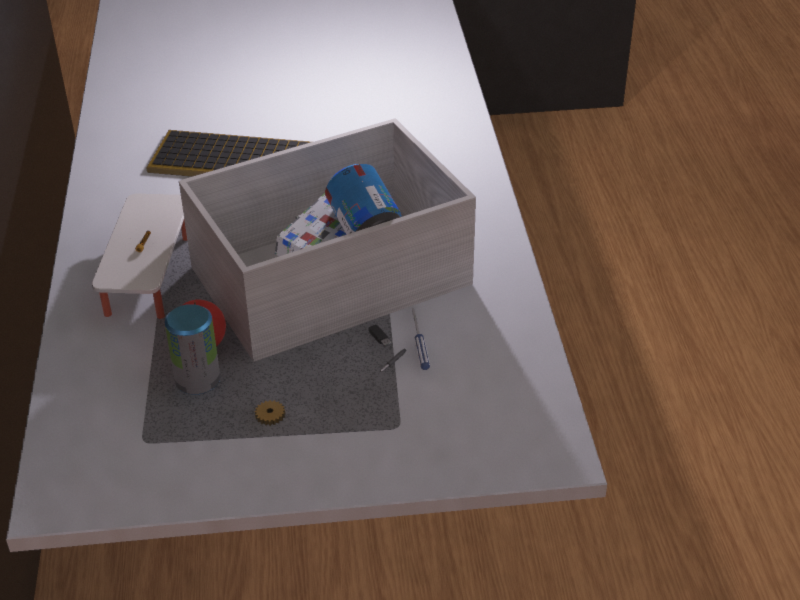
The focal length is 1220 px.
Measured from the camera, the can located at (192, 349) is 6 ft away.
